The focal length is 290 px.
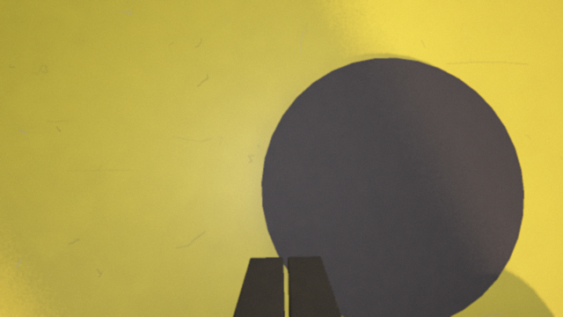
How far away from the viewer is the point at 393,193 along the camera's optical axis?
0.107 metres

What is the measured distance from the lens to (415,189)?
0.353ft

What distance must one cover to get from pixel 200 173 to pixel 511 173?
117 millimetres

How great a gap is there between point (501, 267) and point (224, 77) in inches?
4.91

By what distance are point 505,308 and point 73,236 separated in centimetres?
16.1

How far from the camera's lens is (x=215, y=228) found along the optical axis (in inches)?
4.18

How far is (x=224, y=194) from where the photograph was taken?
107 millimetres

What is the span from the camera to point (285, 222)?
10.4 centimetres

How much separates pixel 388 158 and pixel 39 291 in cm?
13.2

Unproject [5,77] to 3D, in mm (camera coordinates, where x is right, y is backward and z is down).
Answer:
(-101, -106, -29)

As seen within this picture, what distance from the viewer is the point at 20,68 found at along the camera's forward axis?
0.107m

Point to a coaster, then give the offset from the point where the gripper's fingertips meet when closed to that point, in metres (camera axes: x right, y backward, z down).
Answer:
[395,188], offset (0.041, -0.029, -0.026)

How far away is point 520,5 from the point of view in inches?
4.78

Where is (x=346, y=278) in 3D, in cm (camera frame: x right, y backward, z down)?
(2.3, -10.3, 4.3)

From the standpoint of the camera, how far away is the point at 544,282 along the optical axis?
0.366ft
